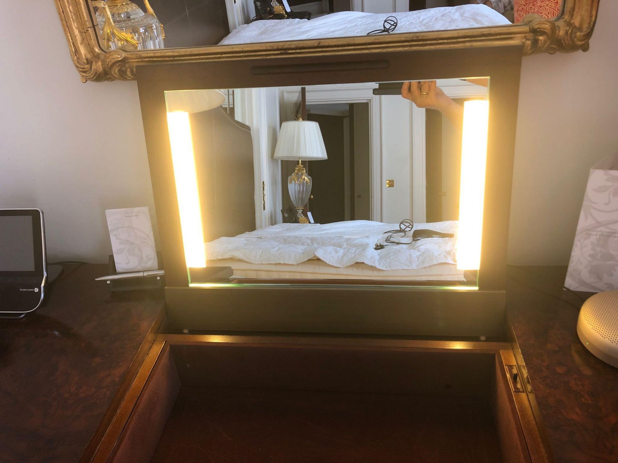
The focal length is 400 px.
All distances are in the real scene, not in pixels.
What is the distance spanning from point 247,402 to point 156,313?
0.73ft

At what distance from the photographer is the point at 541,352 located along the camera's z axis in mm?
546

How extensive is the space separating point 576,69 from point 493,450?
2.27 ft

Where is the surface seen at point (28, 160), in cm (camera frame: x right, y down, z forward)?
(-67, -17, 94)

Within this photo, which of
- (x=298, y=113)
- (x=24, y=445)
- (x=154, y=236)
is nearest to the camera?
(x=24, y=445)

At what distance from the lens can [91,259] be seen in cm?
101

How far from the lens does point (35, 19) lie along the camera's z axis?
0.87 metres

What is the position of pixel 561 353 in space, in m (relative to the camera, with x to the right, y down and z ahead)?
(0.35, 0.17, 0.54)

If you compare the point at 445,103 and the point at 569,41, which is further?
the point at 569,41

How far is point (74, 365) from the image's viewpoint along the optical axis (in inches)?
23.2

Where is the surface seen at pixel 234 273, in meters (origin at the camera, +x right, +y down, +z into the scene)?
(-0.13, 0.07, 0.70)

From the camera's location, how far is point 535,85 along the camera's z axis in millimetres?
766

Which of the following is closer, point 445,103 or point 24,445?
point 24,445

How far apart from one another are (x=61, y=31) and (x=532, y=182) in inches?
41.5

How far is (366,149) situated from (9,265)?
0.73 m

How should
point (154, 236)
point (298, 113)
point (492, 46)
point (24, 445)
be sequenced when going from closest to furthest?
point (24, 445) < point (492, 46) < point (298, 113) < point (154, 236)

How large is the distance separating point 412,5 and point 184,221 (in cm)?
52

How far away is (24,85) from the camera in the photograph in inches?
35.4

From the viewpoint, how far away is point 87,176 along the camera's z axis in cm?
94

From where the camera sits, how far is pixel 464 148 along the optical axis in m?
0.61

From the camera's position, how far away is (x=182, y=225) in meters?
0.68

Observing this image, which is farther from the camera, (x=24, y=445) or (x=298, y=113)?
(x=298, y=113)

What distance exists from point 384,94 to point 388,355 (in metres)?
0.41
